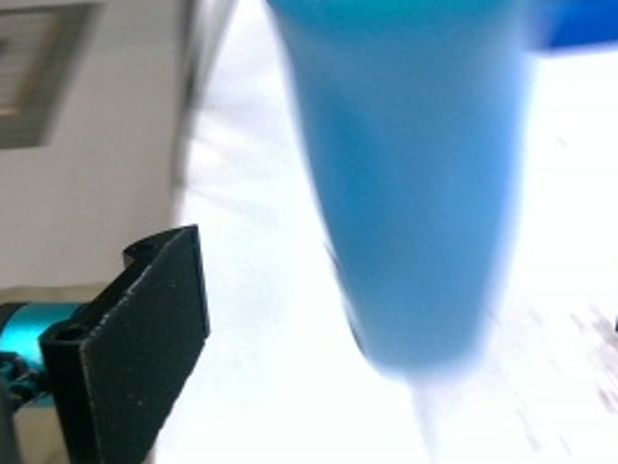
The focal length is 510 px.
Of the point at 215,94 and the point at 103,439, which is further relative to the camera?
the point at 215,94

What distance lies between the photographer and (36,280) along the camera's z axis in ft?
3.56

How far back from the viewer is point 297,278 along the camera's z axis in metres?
0.30

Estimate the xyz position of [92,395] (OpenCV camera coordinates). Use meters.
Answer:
(-0.026, 0.020, 0.064)

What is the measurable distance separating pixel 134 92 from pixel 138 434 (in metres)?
1.42

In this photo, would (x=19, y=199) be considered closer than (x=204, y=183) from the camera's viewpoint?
No

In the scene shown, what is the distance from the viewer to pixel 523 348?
0.847ft

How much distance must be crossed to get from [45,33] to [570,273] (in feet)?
5.56

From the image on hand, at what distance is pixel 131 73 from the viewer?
1414 millimetres

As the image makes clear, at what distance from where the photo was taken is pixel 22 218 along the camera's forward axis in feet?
3.88

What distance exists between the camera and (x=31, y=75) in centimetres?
145.4

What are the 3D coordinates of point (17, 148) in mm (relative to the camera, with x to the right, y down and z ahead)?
(-708, -207, 1305)

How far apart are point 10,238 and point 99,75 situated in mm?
519

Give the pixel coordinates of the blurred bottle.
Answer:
(413, 150)

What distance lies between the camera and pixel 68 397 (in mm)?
65

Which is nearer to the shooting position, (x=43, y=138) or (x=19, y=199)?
(x=19, y=199)

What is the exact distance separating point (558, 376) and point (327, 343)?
12.0 cm

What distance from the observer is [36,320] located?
0.07 meters
